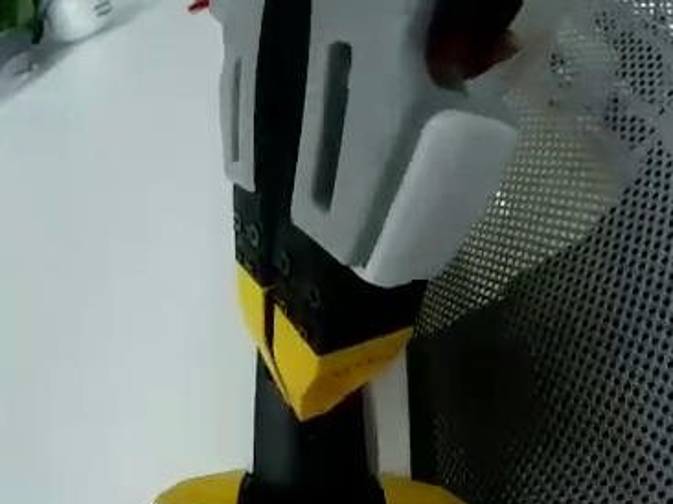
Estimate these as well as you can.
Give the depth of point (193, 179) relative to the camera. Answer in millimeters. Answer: I'd say 219 millimeters.
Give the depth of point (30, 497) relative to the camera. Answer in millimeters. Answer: I'd say 97 millimeters.
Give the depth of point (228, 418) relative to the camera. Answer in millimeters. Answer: I'd say 132 millimeters.
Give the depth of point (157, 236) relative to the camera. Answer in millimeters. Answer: I'd say 189 millimeters.
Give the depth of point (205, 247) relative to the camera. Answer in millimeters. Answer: I'd say 185 millimeters.
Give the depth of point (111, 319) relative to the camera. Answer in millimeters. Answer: I'd say 156 millimeters.
